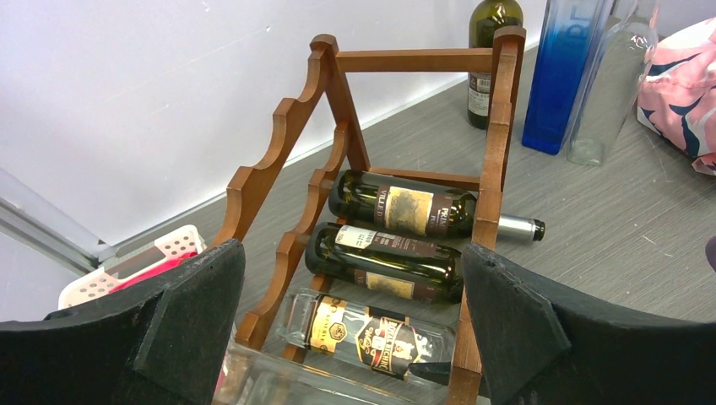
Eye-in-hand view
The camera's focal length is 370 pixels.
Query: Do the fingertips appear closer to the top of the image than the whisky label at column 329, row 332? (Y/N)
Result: Y
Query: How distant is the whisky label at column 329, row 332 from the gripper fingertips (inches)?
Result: About 11.0 inches
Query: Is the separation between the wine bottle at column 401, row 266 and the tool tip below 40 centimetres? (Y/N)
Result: Y
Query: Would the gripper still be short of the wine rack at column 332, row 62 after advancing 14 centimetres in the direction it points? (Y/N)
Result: Y
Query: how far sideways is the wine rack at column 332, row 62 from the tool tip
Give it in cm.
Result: Left: 2.7 centimetres
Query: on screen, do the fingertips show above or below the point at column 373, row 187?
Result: Below
